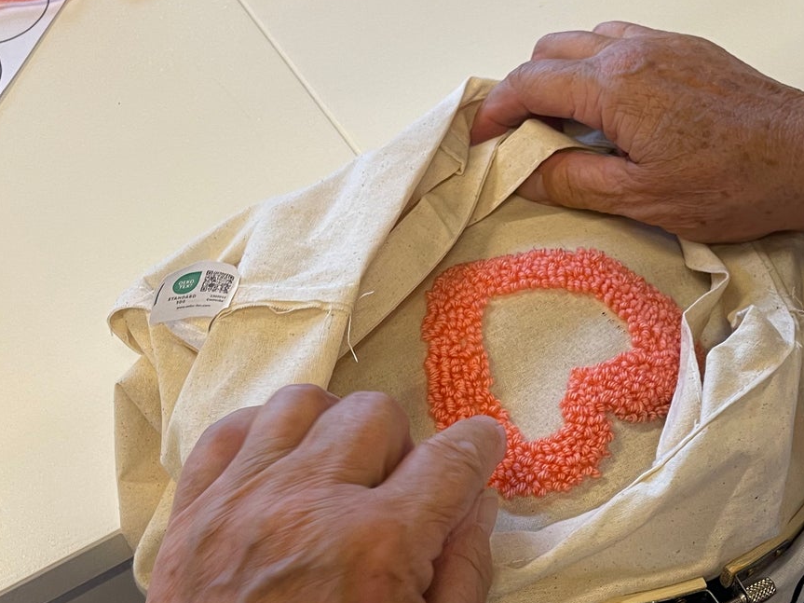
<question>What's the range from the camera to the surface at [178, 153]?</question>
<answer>The surface at [178, 153] sits about 68.8 cm away.</answer>
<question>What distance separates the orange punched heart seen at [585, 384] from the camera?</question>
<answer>The depth is 60.8 cm.</answer>
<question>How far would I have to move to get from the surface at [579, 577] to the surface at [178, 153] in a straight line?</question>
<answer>Around 28.3 cm, point to point.</answer>
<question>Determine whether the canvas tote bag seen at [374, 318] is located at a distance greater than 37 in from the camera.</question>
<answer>No.</answer>
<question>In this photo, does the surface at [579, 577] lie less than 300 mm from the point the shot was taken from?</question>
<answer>No.</answer>
